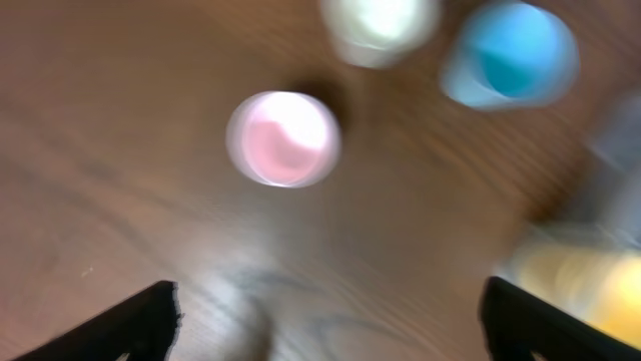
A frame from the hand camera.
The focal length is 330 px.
| point (18, 67) z distance from camera (centimeters) | 34.7 |
| point (29, 345) depth (from camera) (centimeters) | 35.8 |
| depth reading for point (440, 242) (centimeters) | 34.8 |
| measured depth of point (543, 223) (centimeters) | 34.6 |
| distance from camera to point (181, 231) (centimeters) | 35.0 |
